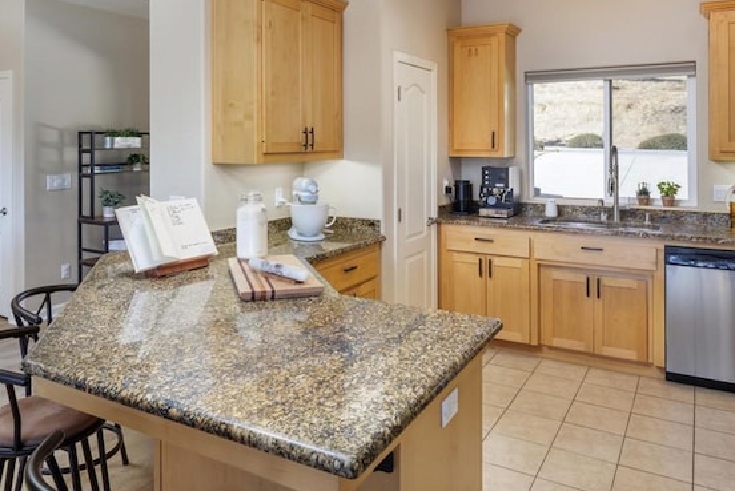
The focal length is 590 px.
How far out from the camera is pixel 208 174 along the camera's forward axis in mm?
3149

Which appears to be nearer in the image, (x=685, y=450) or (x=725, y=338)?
(x=685, y=450)

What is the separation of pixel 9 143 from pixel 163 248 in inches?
136

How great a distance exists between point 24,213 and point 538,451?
4.22 metres

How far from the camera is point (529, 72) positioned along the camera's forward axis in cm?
448

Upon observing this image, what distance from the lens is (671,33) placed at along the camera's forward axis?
403 cm

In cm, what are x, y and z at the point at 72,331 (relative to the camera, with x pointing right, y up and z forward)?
(-78, -23, 155)

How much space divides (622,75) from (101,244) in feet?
14.7

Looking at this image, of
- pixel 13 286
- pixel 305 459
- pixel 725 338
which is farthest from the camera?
pixel 13 286

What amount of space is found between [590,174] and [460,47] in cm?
135

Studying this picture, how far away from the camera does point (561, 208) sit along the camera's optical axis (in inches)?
175

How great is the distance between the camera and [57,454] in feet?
8.95

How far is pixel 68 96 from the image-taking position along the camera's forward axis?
194 inches

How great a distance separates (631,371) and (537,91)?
2.14 m

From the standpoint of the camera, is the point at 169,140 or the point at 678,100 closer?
the point at 169,140

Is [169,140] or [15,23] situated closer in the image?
[169,140]

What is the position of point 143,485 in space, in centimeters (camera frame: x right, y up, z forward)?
(-94, -100, 247)

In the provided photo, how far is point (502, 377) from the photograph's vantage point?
377 centimetres

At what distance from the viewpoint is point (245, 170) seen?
11.2 ft

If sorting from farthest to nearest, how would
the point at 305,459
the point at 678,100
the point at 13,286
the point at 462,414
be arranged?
the point at 13,286
the point at 678,100
the point at 462,414
the point at 305,459

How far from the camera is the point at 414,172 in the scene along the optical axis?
4.06 meters

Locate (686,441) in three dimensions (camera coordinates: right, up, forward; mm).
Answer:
(1538, -944, 2920)

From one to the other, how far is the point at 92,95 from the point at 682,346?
193 inches
